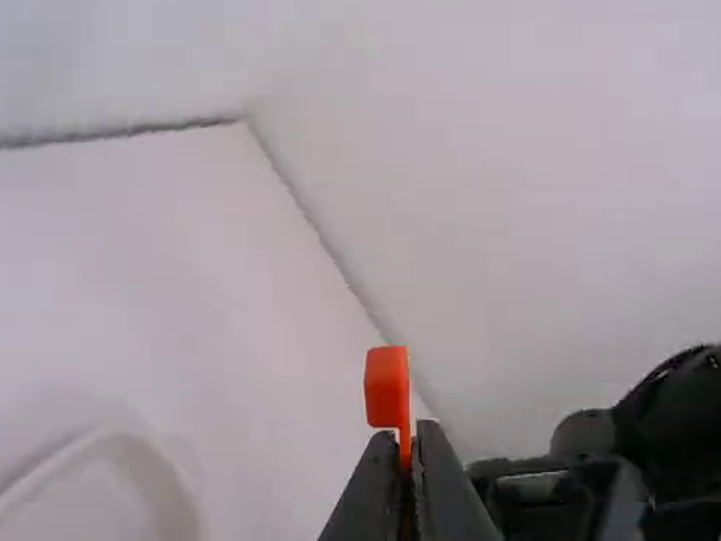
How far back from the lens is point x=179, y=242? roughly 72.2 centimeters
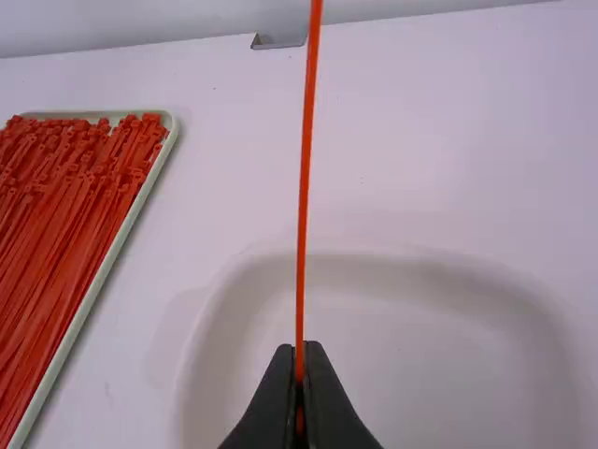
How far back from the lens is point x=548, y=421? roughly 16.2 centimeters
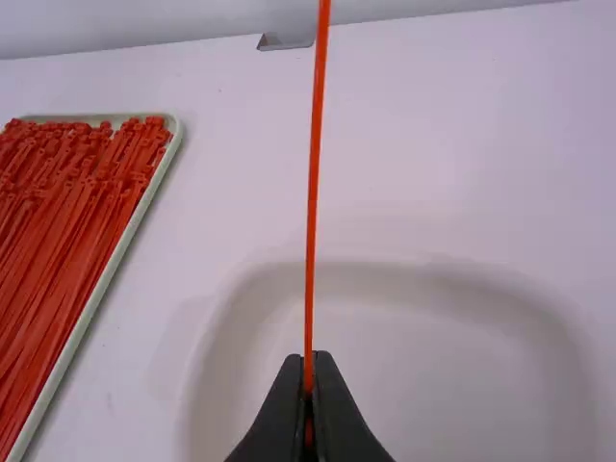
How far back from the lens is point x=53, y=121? roughly 42.5 centimeters
